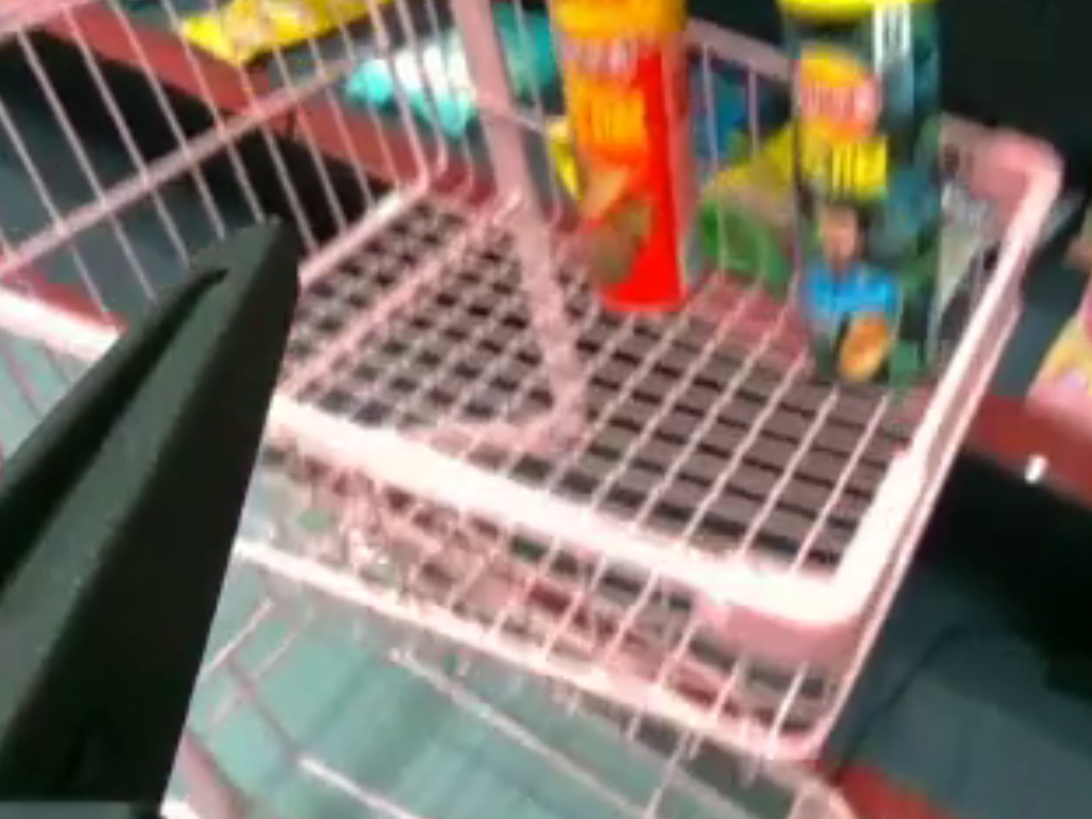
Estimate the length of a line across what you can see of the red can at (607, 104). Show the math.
Physical size ≈ 6.0 cm
Endpoints: (565, 104), (684, 104)
Apparent size = 684 − 565 = 119 px
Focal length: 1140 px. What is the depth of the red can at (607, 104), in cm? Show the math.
Distance = focal length × physical size / apparent size = 1140 × 6.0 / 119 = 57.5 cm
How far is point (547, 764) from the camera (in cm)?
103.3
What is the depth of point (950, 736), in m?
0.982
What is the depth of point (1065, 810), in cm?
94.2
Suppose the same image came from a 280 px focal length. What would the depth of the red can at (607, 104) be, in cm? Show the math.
Distance = focal length × physical size / apparent size = 280 × 6.0 / 119 = 14.1 cm
